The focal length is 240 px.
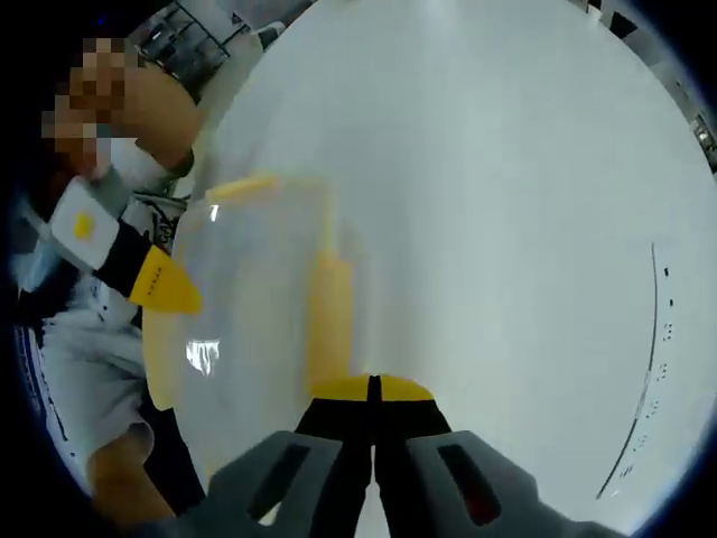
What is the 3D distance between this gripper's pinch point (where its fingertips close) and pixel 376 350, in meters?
0.038

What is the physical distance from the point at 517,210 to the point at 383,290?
0.399 ft

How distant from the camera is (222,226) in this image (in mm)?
230

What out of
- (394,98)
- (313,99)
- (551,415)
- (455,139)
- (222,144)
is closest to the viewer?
(551,415)

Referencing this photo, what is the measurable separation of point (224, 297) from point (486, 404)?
10.15 inches

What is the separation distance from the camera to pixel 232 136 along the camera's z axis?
0.870 ft

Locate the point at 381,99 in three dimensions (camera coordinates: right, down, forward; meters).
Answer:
(0.010, -0.187, 0.203)

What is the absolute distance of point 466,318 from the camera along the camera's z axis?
0.500ft

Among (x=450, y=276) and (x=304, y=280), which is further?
(x=304, y=280)

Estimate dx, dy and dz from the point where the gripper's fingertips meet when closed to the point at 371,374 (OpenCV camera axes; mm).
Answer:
(-12, 19, 35)

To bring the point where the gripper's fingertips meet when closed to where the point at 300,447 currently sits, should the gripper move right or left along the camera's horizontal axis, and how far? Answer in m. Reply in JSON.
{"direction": "left", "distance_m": 0.033}

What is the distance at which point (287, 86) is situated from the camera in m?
0.255

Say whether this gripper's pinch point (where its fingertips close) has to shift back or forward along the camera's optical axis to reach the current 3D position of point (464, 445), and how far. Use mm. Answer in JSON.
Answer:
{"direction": "back", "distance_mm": 72}

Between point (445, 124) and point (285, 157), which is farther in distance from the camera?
point (285, 157)

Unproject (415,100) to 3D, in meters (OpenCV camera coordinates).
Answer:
(0.044, -0.178, 0.192)

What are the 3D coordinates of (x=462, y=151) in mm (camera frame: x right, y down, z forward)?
(77, -103, 171)

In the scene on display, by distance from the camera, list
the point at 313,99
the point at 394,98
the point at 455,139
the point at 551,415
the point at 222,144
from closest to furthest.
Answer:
1. the point at 551,415
2. the point at 455,139
3. the point at 394,98
4. the point at 313,99
5. the point at 222,144

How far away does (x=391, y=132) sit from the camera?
0.192m

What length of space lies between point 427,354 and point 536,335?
0.083m

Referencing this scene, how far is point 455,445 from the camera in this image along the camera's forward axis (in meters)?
0.057

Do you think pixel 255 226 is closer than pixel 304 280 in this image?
No

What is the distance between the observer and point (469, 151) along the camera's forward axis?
0.557 ft

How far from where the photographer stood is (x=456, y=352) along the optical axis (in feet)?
0.493

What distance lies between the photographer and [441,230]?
16.7 centimetres

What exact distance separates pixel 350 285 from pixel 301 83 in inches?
11.90

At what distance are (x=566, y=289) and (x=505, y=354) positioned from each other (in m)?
0.070

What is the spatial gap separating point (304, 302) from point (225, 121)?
0.361m
